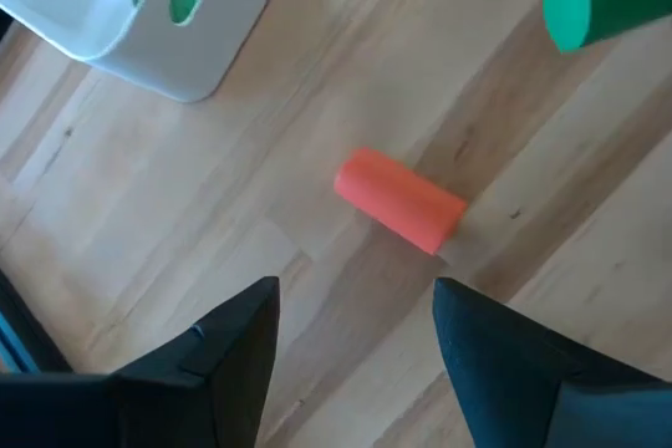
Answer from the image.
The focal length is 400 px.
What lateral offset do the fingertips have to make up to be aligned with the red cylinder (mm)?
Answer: Right 25 mm
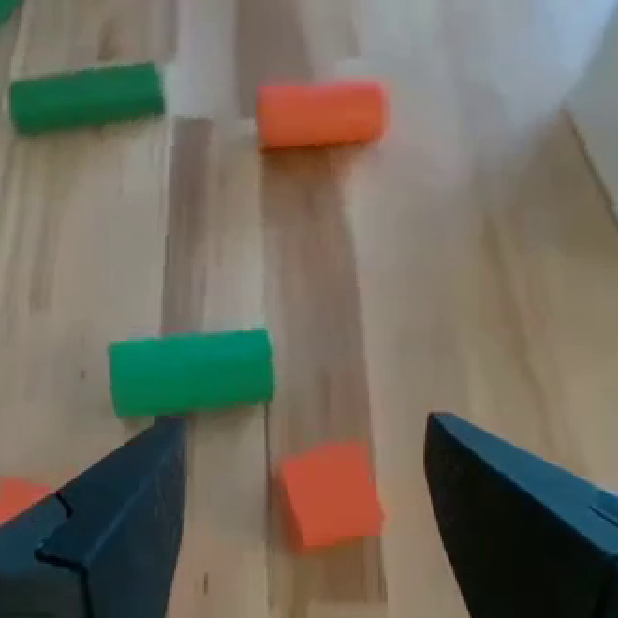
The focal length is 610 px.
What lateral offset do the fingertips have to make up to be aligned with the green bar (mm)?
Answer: Left 35 mm
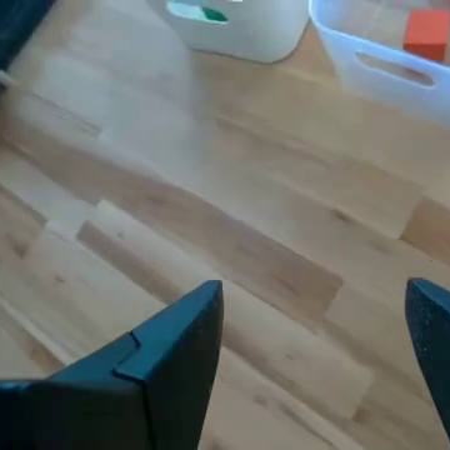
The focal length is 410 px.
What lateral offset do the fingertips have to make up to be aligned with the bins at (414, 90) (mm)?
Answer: Right 82 mm
